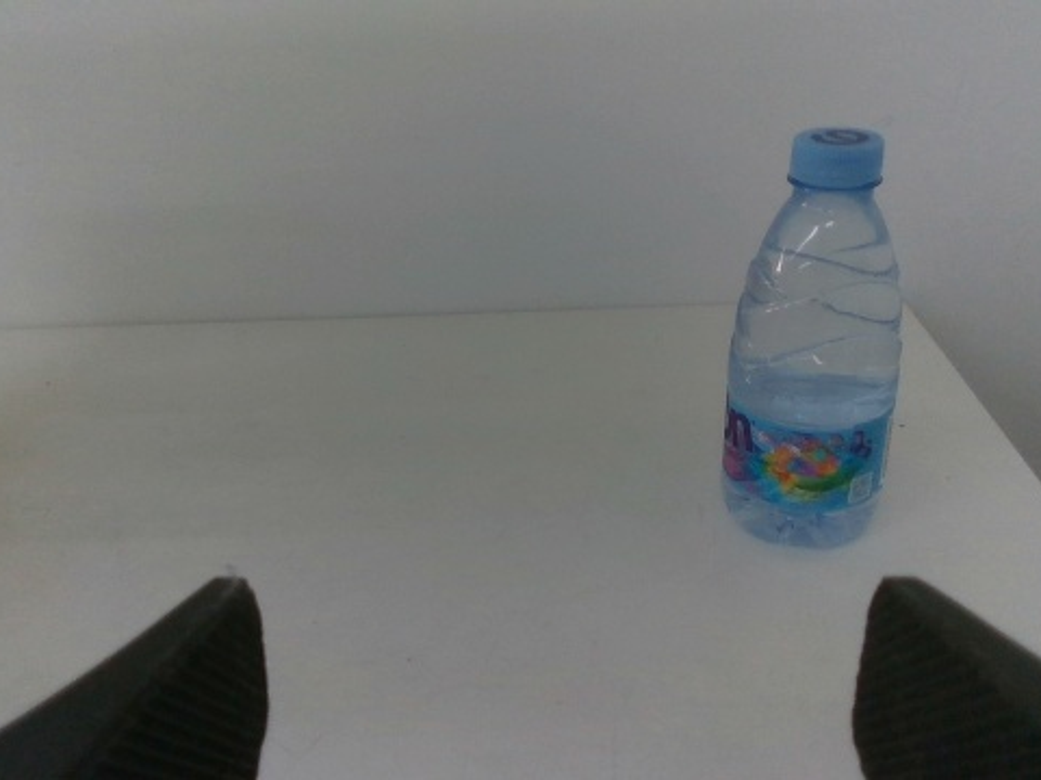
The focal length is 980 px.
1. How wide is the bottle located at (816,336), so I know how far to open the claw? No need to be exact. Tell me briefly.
Just about 6cm.
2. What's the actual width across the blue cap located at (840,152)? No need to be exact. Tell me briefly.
Around 3cm across.
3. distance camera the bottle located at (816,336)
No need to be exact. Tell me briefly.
That's 36cm.
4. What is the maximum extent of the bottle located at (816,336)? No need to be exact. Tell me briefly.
17cm or so.
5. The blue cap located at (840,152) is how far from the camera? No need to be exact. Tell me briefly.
Looks like 33cm.
